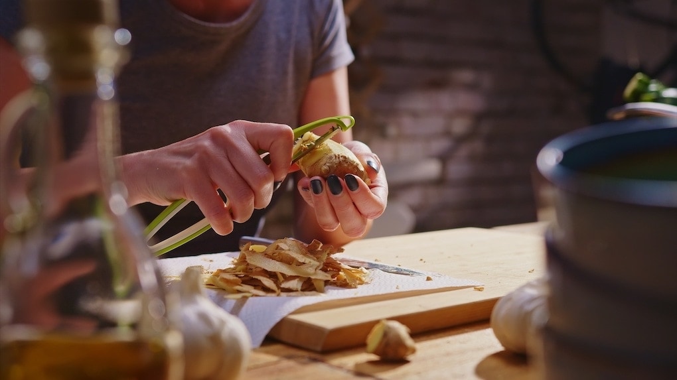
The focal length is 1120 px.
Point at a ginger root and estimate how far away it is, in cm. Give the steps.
Position in the image: (328, 159)
Opposite edges: (294, 146), (368, 176)
Apparent size = √((368 - 294)² + (176 - 146)²) = 80 px
True size ≈ 6.7 cm
Depth = focal length × true size / apparent size = 1120 × 6.7 / 80 = 93.8 cm
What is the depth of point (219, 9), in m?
1.206
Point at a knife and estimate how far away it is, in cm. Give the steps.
Position in the image: (344, 260)
Opposite edges: (239, 239), (428, 275)
Apparent size = √((428 - 239)² + (275 - 239)²) = 192 px
True size ≈ 15.8 cm
Depth = focal length × true size / apparent size = 1120 × 15.8 / 192 = 92.2 cm
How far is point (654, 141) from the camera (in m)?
0.557
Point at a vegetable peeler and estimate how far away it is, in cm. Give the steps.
Position in the image: (204, 223)
Opposite edges: (149, 245), (348, 115)
Apparent size = √((348 - 149)² + (245 - 115)²) = 238 px
True size ≈ 19.3 cm
Depth = focal length × true size / apparent size = 1120 × 19.3 / 238 = 90.8 cm
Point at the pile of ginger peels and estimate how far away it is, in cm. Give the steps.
Position in the image: (286, 270)
Opposite edges: (206, 278), (366, 270)
Apparent size = √((366 - 206)² + (278 - 270)²) = 160 px
True size ≈ 11.9 cm
Depth = focal length × true size / apparent size = 1120 × 11.9 / 160 = 83.3 cm
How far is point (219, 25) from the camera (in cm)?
118.2
